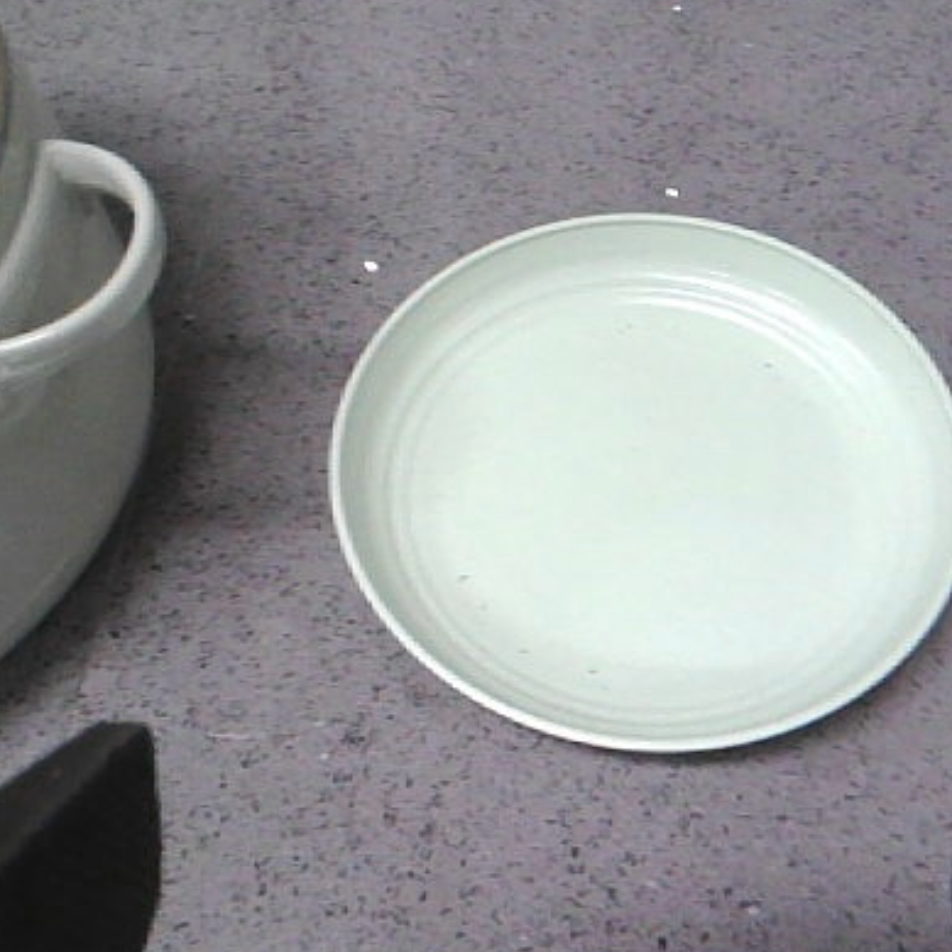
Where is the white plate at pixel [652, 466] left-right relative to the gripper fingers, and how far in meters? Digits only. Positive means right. 0.028
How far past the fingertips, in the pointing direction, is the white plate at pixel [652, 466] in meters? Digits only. 0.274
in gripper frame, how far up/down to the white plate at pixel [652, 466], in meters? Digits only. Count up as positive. -0.056
